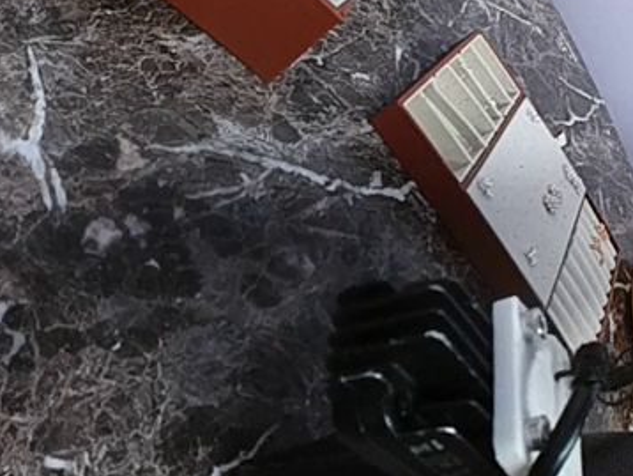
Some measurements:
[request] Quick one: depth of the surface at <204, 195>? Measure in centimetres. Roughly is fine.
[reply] 25
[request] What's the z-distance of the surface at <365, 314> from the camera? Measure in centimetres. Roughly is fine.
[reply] 11
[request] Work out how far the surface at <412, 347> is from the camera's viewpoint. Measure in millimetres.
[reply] 101
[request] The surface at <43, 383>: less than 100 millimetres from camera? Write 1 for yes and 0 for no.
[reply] 0
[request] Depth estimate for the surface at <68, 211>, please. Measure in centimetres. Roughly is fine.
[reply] 21
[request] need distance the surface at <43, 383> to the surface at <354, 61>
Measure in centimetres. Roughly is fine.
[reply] 25
